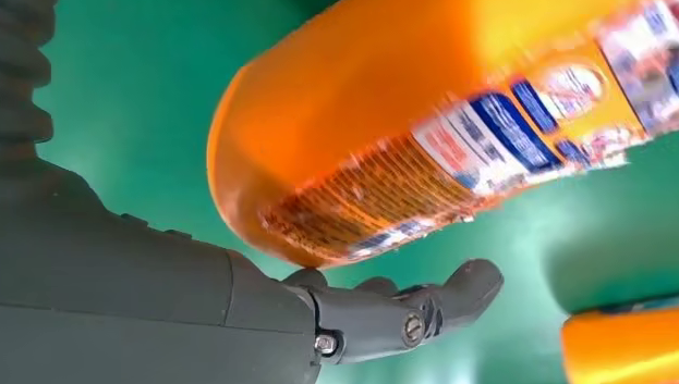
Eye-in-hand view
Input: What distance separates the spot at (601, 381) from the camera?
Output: about 35.4 centimetres
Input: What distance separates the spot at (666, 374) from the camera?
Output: about 32.6 centimetres
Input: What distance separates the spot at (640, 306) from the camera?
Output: about 35.8 centimetres
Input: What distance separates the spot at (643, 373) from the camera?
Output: about 33.5 centimetres
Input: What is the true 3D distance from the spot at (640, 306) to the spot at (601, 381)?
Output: about 6.7 centimetres
